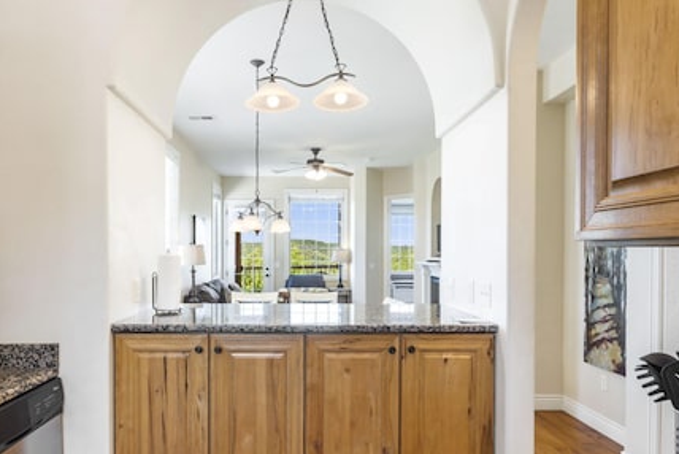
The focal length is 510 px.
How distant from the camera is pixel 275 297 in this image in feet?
25.4

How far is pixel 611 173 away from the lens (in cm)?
101

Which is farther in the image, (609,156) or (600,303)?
(600,303)

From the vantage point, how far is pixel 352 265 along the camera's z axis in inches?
380

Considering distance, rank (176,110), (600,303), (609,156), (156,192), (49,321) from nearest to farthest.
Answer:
(609,156)
(49,321)
(156,192)
(600,303)
(176,110)

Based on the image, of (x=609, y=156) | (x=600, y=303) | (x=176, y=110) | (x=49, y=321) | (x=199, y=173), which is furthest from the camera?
(x=199, y=173)

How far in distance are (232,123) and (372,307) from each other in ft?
13.6

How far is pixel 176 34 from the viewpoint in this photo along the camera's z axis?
2650mm

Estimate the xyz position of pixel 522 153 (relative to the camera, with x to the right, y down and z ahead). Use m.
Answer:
(0.77, -0.31, 2.25)

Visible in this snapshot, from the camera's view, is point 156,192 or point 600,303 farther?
point 600,303

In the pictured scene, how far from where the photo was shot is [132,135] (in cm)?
245

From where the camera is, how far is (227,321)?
7.48ft

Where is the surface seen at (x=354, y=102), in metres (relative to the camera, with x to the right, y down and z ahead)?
(0.08, -0.68, 2.86)

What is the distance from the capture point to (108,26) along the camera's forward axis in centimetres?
213

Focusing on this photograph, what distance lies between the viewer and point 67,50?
6.95 ft

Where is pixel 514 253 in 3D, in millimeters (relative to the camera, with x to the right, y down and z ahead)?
(746, 117, 2234)

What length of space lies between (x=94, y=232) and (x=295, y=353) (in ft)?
3.32

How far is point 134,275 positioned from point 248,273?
26.8ft

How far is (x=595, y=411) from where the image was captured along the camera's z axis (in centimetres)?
407

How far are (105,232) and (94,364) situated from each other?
568 mm

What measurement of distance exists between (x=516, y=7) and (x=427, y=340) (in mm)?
1445

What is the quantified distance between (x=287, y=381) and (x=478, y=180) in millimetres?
1339

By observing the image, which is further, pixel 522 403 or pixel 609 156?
pixel 522 403
